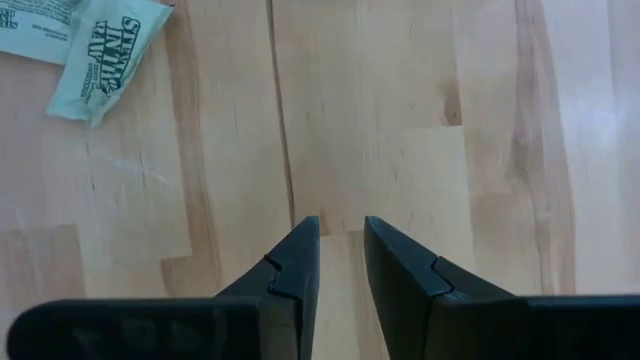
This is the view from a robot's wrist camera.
(1) Which one is more in the foreground, the point at (135, 222) or the point at (556, 270)?
Solution: the point at (135, 222)
(2) What distance separates the point at (44, 260) from the camera? Roughly is fine. Don't use digits.
Solution: thirteen centimetres
(3) how far away is the point at (612, 192) from the camera in this shot
Roughly is fine. Don't use digits.
Solution: seventeen centimetres
(4) Now find how far the point at (44, 260) is from the point at (251, 103). Roughly is fine. Don't use digits.
Solution: ten centimetres
(5) Please tell me the depth of the point at (191, 86) as seen from the camera. Roughly is fine. Don't use digits.
Solution: fourteen centimetres
(6) Distance of the point at (157, 151) from the lens? Roughly is fine. Don't use digits.
Solution: thirteen centimetres
(7) what depth is the point at (251, 103) at
Roughly is fine. Don't use digits.
Solution: fourteen centimetres
